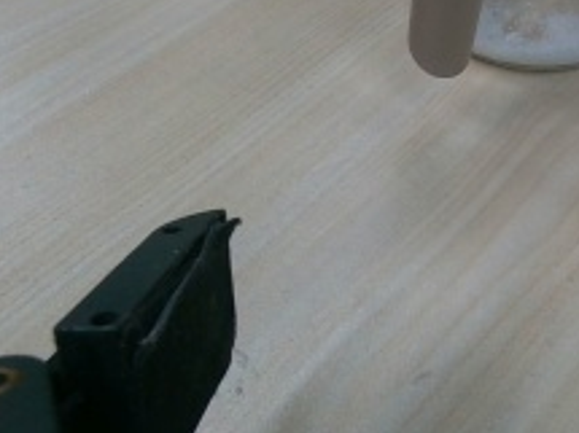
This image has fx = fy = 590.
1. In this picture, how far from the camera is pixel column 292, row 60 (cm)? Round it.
19cm
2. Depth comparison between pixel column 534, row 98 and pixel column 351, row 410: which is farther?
Pixel column 534, row 98
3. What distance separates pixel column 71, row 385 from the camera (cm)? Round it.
7cm
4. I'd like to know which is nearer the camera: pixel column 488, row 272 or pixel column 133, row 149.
Pixel column 488, row 272
